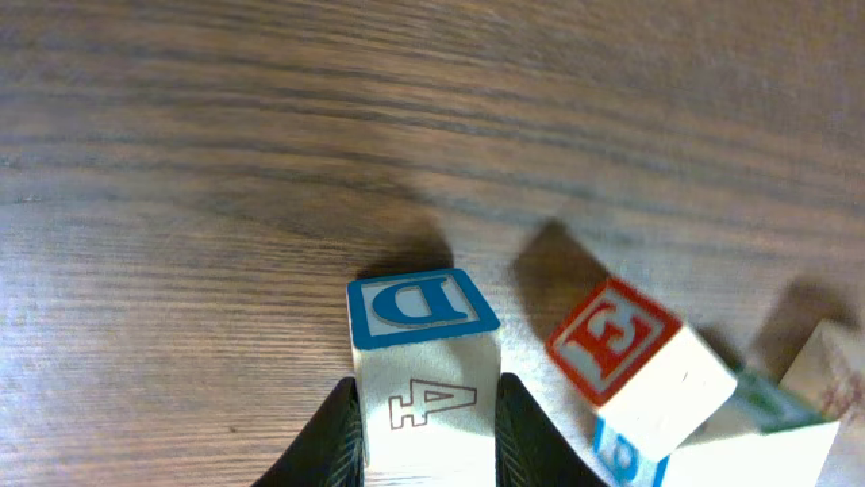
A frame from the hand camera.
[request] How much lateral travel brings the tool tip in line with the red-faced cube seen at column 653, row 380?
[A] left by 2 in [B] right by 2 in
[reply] [B]
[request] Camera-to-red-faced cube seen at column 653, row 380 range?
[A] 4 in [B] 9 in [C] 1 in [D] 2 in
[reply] [A]
